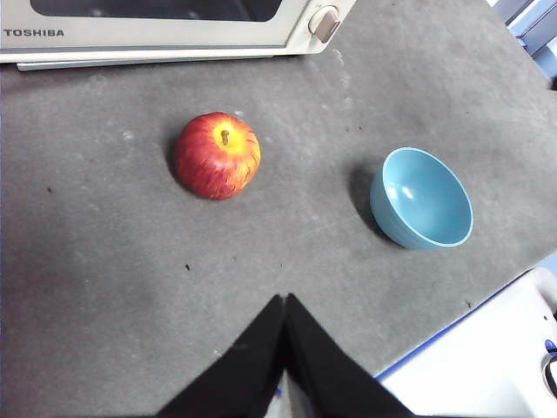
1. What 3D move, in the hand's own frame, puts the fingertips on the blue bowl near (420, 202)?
right: 16.6 cm; down: 9.1 cm; forward: 35.4 cm
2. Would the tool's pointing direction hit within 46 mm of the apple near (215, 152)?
no
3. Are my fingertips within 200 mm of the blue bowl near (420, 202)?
no
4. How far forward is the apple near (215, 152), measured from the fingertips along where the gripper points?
22.7 cm
